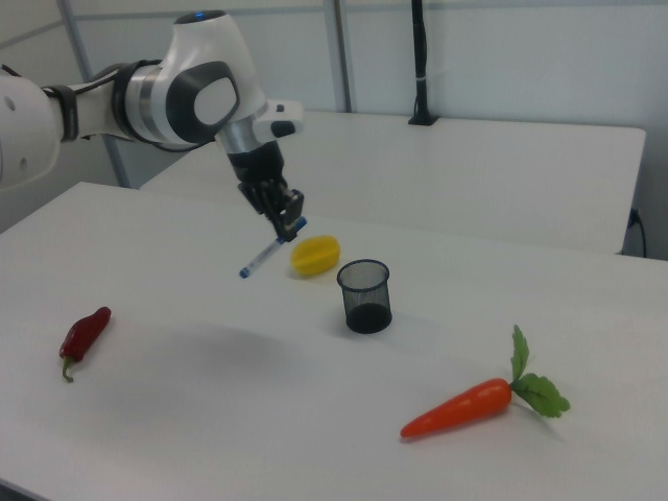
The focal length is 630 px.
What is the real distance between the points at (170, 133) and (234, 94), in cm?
9.6
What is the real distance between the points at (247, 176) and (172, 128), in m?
0.17
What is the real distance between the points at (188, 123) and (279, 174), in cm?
19.1
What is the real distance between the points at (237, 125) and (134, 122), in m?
0.13
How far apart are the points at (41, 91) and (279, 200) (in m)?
0.39
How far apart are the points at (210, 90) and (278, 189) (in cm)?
20.0
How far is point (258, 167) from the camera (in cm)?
89.3
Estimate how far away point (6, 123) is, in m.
0.57
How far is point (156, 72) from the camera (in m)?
0.77
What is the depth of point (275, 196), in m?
0.93
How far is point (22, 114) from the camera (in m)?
0.58
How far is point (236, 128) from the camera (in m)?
0.85
